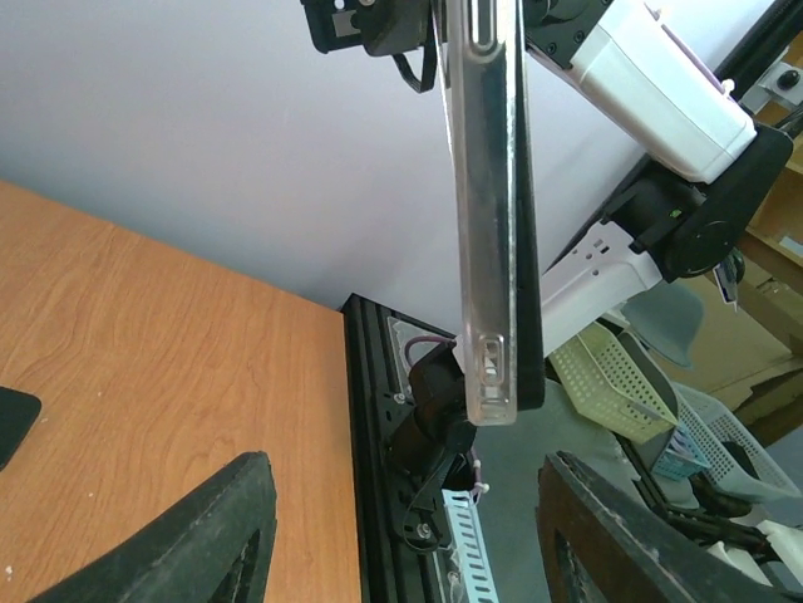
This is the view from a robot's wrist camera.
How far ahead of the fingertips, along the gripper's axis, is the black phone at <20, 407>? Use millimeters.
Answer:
231 millimeters
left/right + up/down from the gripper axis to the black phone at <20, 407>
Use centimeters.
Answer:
left 29.5 centimeters / down 15.9 centimeters
